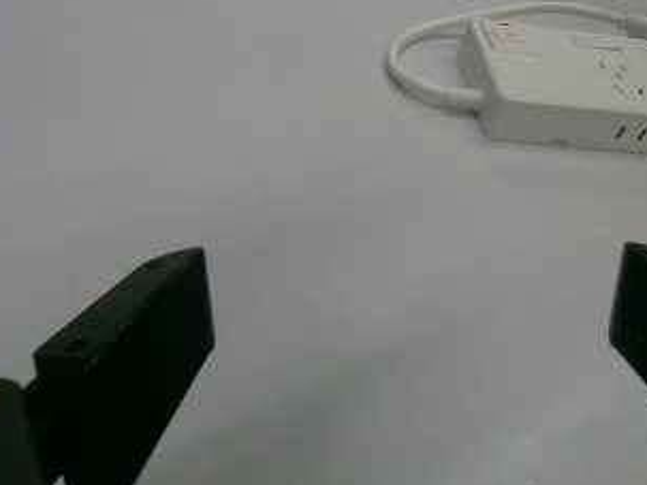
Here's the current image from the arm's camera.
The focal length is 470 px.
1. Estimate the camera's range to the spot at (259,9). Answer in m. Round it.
0.30 metres
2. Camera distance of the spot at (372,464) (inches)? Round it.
5 inches
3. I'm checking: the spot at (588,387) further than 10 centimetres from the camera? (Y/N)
Y
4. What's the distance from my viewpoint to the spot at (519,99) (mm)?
216 millimetres
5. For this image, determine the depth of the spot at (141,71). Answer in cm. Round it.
24 centimetres
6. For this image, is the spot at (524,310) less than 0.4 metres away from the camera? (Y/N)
Y
